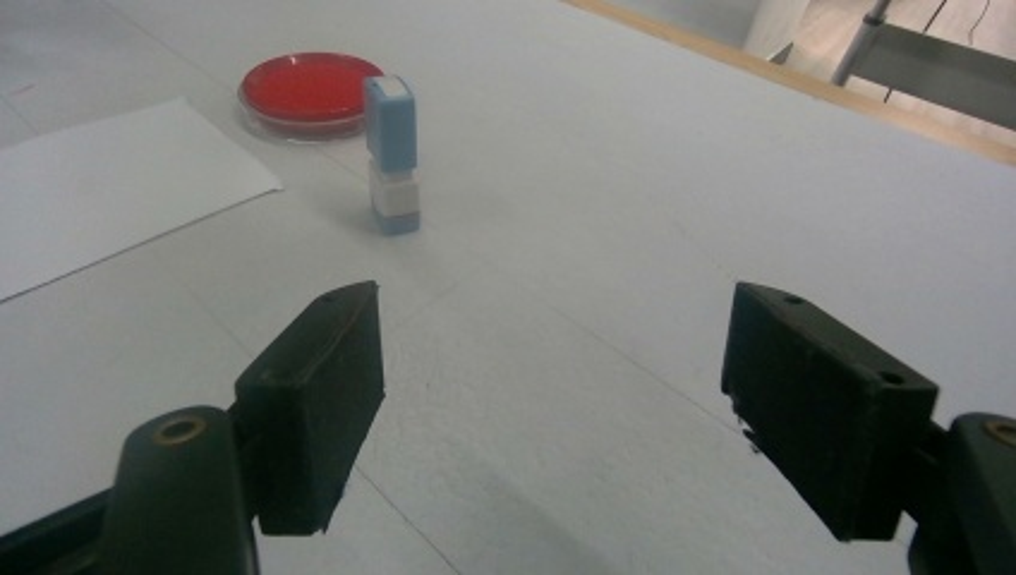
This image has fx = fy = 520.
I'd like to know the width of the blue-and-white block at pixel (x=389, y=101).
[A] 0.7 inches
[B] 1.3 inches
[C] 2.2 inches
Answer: [A]
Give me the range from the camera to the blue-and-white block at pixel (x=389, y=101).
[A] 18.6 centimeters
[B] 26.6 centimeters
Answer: [A]
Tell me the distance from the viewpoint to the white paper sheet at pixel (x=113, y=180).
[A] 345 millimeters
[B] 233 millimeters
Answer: [B]
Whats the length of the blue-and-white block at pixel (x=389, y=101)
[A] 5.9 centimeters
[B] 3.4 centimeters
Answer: [B]
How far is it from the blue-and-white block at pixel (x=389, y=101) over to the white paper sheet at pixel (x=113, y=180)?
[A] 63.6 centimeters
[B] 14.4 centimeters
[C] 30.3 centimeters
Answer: [B]
